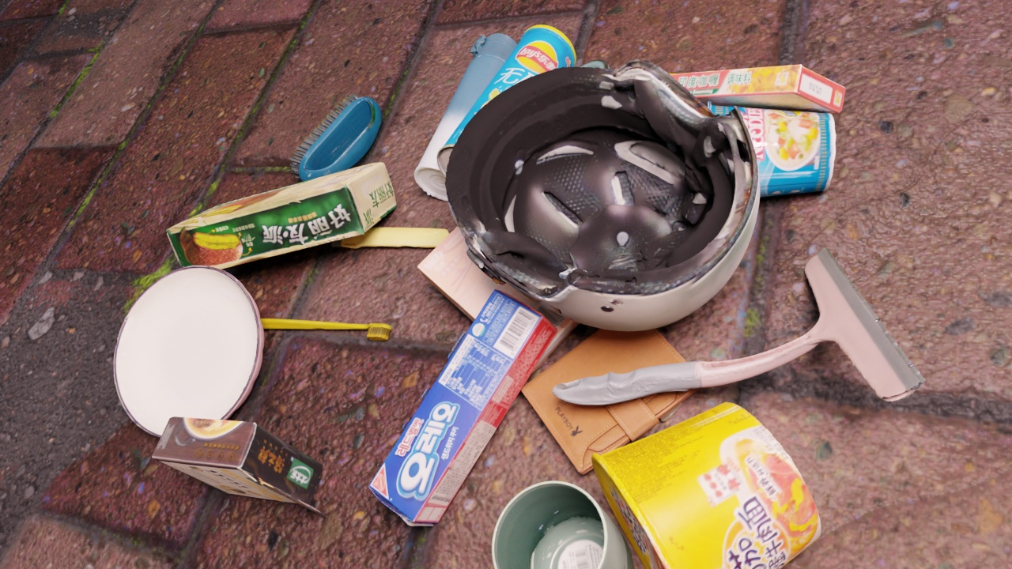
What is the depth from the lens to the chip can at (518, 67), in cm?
80.8
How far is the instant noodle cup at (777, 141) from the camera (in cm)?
67.5
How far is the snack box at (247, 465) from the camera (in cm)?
67.5
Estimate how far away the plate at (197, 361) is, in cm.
80.8
